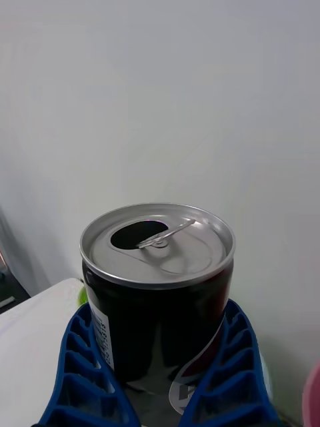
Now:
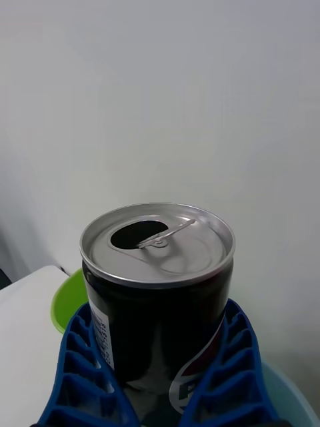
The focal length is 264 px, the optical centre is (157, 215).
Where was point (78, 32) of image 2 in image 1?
[101, 92]
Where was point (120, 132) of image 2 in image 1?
[132, 163]
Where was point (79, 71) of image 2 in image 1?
[100, 118]
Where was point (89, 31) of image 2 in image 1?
[109, 91]
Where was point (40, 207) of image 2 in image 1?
[64, 224]
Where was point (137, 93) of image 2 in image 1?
[143, 136]
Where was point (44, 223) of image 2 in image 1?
[67, 239]
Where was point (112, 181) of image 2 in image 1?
[126, 201]
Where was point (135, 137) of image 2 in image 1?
[143, 168]
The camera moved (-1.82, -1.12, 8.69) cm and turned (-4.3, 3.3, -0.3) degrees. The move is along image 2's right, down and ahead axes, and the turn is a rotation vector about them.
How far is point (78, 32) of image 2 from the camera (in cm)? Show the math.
Match in image 1: (101, 92)
Lens distortion: too large to triangulate
Depth by eye ≈ 29.9 cm
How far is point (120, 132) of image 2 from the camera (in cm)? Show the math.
Match in image 1: (132, 163)
Lens distortion: small
Corrected for the turn = (132, 163) rotated by (4.3, -3.3, 0.3) degrees = (116, 141)
Shift in y = 141 - 132 = 9 px, too small to triangulate
Depth by eye ≈ 32.5 cm
